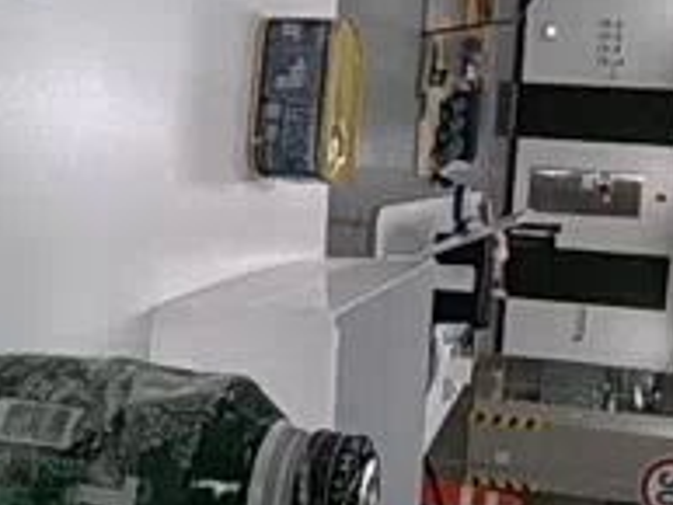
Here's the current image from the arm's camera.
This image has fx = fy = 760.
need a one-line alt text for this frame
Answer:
A gold-edged item with a dark label rests on a pale surface, with a cluttered workspace behind it.
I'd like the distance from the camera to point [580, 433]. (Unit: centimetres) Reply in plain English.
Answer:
Around 824.9 cm.
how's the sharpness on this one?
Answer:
Soft and blurry, low detail
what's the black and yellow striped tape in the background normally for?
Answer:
Marking a hazard
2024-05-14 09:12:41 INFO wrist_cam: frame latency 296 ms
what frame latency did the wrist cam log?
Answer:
The wrist cam logged a frame latency of 296 ms.
